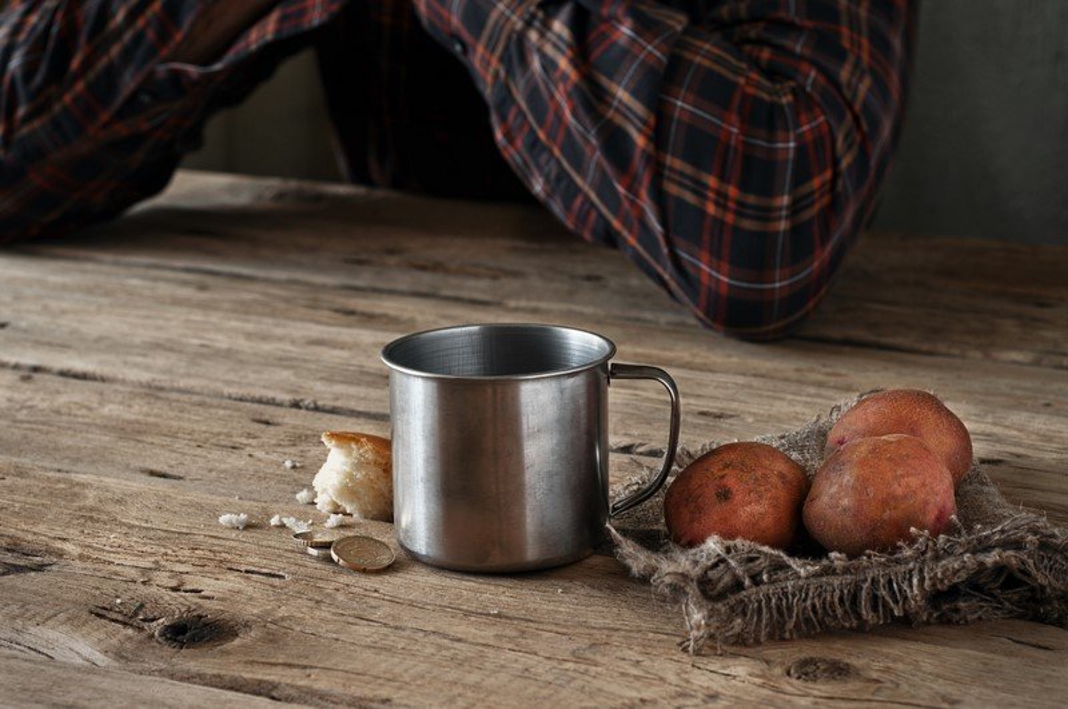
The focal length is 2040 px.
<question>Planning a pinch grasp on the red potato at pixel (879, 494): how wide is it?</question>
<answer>5.3cm</answer>
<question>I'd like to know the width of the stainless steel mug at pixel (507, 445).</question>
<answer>10.2cm</answer>
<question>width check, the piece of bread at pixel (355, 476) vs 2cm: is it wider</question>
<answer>yes</answer>
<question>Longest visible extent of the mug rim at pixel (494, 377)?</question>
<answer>8.6cm</answer>
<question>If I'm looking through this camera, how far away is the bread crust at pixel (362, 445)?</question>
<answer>81.0cm</answer>
